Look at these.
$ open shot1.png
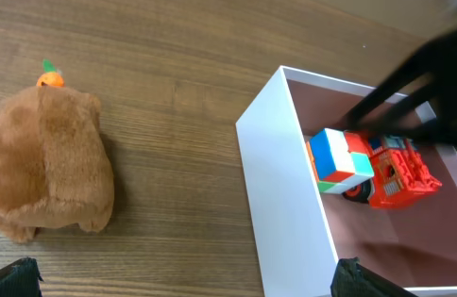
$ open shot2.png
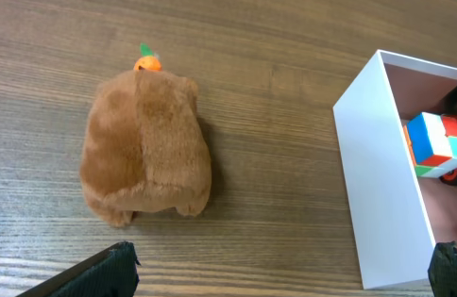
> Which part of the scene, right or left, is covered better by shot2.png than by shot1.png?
left
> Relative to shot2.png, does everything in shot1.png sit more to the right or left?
left
